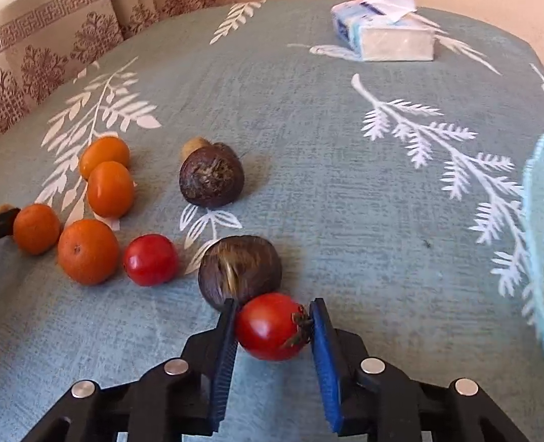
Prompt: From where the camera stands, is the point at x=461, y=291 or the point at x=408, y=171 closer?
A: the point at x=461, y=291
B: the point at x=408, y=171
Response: A

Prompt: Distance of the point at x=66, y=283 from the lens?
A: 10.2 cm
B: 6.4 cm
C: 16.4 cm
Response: C

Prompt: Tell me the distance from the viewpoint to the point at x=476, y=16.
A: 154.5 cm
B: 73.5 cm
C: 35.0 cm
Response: B

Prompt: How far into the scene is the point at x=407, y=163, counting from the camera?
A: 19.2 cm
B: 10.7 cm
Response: A

